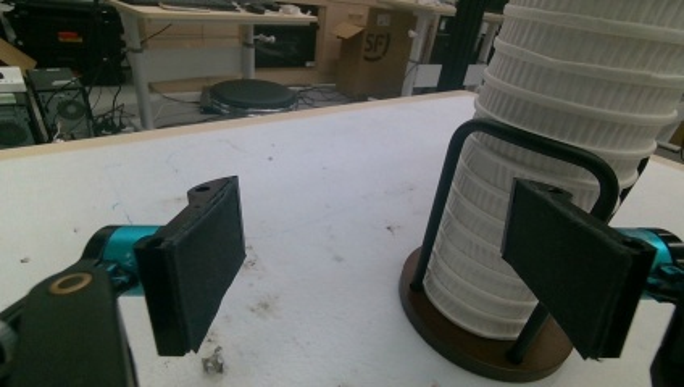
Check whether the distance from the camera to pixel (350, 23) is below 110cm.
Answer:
No.
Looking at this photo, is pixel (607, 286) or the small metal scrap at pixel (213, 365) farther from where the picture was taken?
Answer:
small metal scrap at pixel (213, 365)
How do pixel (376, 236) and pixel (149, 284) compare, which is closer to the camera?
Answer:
pixel (149, 284)
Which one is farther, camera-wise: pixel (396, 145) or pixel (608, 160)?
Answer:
pixel (396, 145)
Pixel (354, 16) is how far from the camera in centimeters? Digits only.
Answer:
280.8
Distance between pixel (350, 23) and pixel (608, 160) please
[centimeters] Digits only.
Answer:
296.5
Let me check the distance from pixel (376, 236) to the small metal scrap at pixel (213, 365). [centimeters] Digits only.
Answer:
14.8
